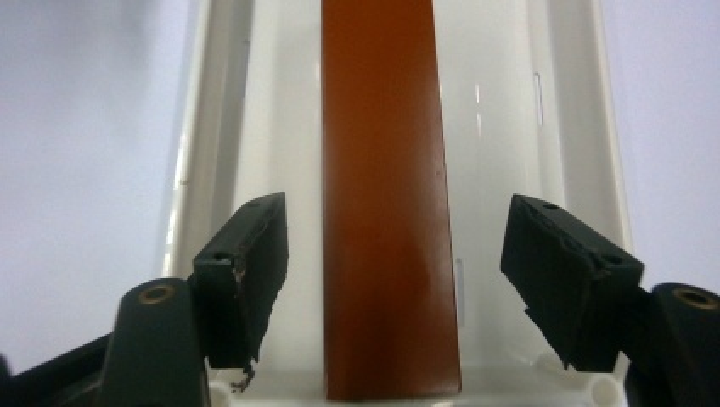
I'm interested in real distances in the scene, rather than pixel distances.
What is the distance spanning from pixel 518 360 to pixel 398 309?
10.1cm

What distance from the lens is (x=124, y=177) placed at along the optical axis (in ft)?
0.59

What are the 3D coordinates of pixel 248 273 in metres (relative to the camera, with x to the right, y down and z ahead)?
(-0.022, 0.014, 0.072)

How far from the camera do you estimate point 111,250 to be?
0.570ft

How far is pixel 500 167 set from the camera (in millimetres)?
211

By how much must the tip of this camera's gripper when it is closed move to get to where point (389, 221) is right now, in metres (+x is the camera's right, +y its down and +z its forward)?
(0.002, 0.000, 0.024)

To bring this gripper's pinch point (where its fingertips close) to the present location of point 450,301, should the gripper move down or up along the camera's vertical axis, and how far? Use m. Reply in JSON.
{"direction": "down", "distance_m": 0.029}

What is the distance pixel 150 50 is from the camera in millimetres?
194

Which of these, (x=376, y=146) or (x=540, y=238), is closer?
(x=540, y=238)

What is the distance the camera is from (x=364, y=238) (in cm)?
13.4

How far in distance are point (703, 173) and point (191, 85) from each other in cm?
31.6

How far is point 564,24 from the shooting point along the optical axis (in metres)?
0.22

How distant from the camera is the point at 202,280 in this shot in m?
0.07

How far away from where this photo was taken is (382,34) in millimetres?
152

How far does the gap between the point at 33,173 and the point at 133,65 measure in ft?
0.23

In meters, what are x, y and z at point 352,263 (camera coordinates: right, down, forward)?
(-0.002, 0.022, 0.132)

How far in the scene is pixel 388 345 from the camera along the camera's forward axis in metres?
0.13

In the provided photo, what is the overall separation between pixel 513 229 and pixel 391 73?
0.08m

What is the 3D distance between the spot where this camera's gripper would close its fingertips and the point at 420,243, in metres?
0.03

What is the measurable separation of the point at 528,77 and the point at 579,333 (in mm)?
194

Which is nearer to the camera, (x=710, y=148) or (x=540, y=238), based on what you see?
(x=540, y=238)

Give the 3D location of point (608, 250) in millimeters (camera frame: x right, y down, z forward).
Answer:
(48, 9, 71)

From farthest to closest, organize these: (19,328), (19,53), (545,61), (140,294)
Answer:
(545,61) > (19,53) > (19,328) > (140,294)

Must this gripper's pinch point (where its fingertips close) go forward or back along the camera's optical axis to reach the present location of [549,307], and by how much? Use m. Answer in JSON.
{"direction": "back", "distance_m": 0.032}

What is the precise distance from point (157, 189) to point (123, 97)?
0.170 ft

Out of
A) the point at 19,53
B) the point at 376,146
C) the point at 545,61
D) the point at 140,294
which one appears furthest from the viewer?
the point at 545,61

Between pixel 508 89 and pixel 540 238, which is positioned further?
pixel 508 89
